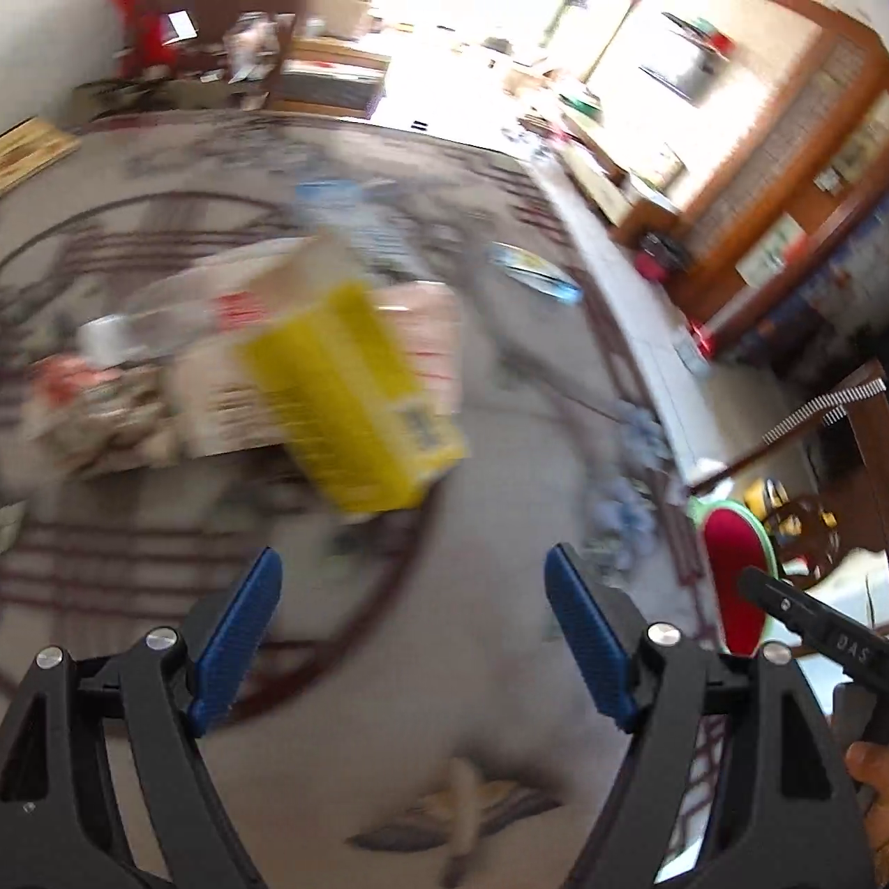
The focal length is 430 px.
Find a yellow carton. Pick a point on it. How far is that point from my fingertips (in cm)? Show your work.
Where the fingertips would meet: at (414, 550), depth ≈ 13.1 cm
Yellow carton: at (349, 391), depth ≈ 19.8 cm
Ahead = object depth - fingertip depth = 19.8 - 13.1 = 6.7 cm
Right of the fingertips ≈ -3.0 cm
Down from the fingertips ≈ -5.7 cm
Straight-line distance = √(ahead² + right² + down²) = √(6.7² + (-3.0)² + (-5.7)²) = 9.3 cm
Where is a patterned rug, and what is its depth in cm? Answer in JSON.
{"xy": [489, 431], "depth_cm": 29.5}
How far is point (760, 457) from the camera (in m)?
0.564
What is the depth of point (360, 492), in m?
0.212
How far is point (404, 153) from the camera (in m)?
0.461
